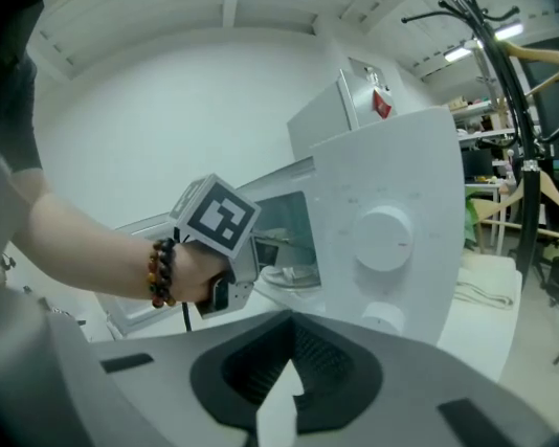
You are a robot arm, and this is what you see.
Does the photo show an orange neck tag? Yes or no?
no
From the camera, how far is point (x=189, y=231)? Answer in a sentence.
The camera is 13.4 centimetres from point (x=189, y=231).
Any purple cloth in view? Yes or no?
no
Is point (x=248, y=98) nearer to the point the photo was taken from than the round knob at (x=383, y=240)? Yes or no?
no
